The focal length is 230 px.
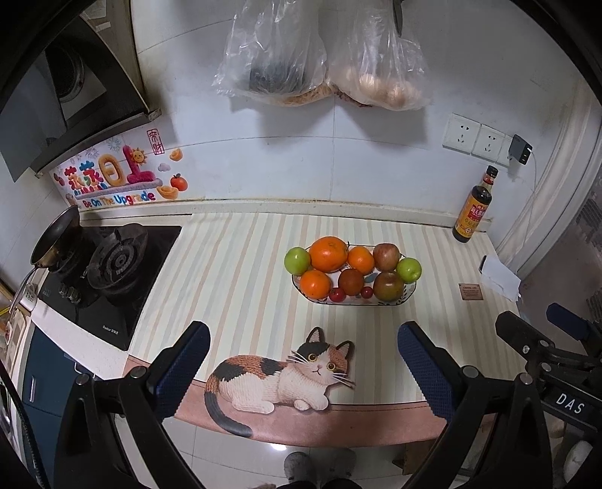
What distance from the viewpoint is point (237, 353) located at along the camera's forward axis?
40.1cm

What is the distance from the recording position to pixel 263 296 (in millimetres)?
479

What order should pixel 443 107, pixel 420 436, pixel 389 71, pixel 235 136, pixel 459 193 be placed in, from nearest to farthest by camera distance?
1. pixel 389 71
2. pixel 420 436
3. pixel 443 107
4. pixel 235 136
5. pixel 459 193

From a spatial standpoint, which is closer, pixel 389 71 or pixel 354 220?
pixel 389 71

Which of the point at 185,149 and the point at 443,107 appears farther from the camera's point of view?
the point at 185,149

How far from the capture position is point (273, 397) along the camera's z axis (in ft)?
1.143

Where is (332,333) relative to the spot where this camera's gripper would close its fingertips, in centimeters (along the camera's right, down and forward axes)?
(5.7, 11.6, 29.4)

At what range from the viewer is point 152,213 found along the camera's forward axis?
667mm

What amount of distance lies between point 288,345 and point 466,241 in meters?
0.571

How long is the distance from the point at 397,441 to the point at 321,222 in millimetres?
550

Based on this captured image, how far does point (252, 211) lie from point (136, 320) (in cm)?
43.5

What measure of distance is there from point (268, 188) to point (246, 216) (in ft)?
0.356

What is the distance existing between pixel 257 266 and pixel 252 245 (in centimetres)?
6.9

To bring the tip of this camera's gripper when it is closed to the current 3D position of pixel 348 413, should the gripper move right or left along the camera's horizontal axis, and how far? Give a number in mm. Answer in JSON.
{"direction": "right", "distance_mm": 80}

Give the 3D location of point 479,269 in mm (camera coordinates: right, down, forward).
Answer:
(486, 39, 496)

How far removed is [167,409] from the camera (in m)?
0.062

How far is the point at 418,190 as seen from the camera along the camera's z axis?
1.768 feet

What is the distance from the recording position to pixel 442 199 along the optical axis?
54.6 cm

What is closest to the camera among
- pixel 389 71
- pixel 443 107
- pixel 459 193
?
pixel 389 71

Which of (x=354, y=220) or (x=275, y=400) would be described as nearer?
(x=275, y=400)

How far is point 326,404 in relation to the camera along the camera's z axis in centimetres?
33.8

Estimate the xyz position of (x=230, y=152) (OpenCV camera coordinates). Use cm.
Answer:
(-17.9, -25.3, 50.8)

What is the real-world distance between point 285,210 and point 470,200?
20.34 inches

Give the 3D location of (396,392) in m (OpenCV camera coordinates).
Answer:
(0.171, 0.250, 0.341)

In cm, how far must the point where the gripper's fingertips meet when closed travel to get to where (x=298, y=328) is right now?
32.2

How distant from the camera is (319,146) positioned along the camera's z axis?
482mm

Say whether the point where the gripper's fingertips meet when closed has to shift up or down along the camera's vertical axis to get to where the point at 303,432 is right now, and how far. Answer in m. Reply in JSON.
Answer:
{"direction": "down", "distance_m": 0.265}
